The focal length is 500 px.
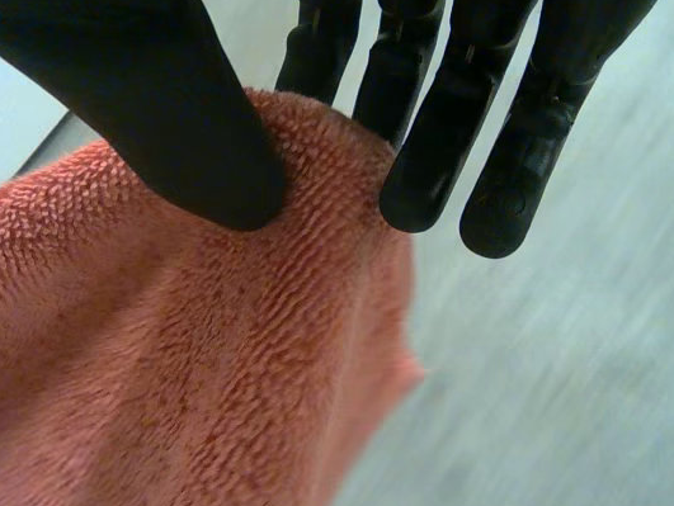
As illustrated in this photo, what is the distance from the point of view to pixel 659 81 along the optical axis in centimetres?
58.9

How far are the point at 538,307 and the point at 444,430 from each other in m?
0.161

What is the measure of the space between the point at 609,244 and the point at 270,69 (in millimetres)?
525

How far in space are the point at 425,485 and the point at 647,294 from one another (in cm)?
29.4

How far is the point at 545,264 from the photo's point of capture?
54.2cm

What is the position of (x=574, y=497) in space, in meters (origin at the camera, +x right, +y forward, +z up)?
(0.216, 0.455, -0.223)

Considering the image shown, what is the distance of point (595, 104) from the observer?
0.599 meters

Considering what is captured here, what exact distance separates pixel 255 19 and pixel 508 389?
0.673 m

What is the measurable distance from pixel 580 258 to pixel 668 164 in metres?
0.150

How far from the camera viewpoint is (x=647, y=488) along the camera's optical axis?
1.459ft

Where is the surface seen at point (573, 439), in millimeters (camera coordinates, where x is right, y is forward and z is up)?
(224, 474, -177)

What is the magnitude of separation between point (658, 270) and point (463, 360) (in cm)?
22.0

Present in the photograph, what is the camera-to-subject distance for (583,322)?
51.0 centimetres

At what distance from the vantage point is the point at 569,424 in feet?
1.571

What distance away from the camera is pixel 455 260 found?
0.569m

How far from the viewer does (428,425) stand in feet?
1.672

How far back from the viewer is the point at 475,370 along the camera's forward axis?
0.519 m

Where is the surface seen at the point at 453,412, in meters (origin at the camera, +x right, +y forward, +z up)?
(0.118, 0.508, -0.162)
